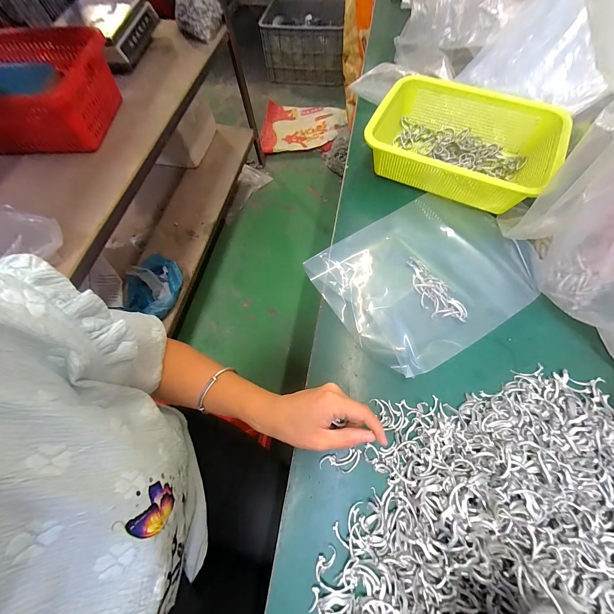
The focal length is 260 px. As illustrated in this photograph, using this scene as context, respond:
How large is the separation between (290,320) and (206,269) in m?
0.50

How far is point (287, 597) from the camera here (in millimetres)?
251

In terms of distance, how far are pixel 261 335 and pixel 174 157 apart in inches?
34.31

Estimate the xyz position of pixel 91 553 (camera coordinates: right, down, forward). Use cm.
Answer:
(-14.7, 16.7, 17.9)

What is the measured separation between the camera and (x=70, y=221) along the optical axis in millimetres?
839

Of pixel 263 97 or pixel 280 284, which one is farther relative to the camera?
pixel 263 97

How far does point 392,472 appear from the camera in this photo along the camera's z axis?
0.938 feet

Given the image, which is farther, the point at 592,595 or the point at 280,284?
the point at 280,284

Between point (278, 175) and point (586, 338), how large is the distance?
4.797 feet

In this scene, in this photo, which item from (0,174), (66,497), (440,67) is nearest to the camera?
(66,497)

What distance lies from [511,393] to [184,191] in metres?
1.38

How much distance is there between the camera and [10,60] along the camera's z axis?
79.5cm

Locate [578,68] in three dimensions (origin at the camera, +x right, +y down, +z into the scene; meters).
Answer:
(0.389, -0.342, 0.377)

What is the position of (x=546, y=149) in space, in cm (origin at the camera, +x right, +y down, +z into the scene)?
(36.8, -24.2, 40.4)

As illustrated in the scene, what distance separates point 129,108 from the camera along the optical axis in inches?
35.63

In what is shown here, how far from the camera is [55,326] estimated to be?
19.2 cm

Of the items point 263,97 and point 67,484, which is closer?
point 67,484

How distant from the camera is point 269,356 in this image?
1.07 meters

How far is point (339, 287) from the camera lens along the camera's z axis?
0.38 meters

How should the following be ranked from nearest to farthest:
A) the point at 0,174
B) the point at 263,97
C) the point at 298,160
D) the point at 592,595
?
the point at 592,595, the point at 0,174, the point at 298,160, the point at 263,97

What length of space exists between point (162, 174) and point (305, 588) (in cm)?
156.5

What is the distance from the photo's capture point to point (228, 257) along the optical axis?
128.6 cm

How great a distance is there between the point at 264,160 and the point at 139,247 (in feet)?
2.72
